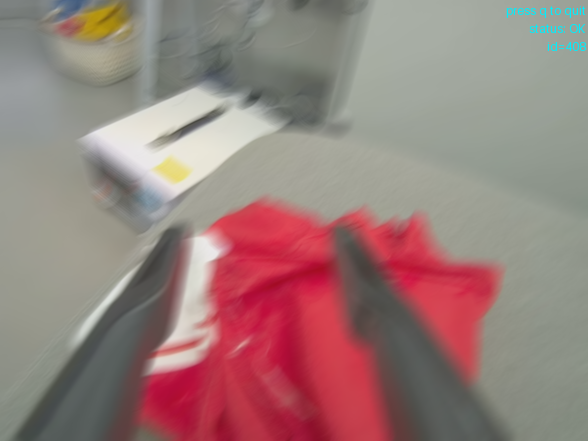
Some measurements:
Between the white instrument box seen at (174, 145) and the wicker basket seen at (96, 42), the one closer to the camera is the white instrument box.
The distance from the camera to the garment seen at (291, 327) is 0.165m.
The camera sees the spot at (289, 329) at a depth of 0.165m.
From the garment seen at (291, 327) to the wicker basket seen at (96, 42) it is 1.164m.
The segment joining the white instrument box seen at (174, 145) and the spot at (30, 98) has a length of 0.721m.
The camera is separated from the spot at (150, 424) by 0.156m.
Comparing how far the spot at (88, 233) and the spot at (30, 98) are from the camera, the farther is the spot at (30, 98).
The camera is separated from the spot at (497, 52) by 0.522m.
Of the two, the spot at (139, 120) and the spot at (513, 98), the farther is the spot at (139, 120).
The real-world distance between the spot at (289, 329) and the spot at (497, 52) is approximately 0.532m.
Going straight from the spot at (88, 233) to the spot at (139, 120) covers 0.260m.
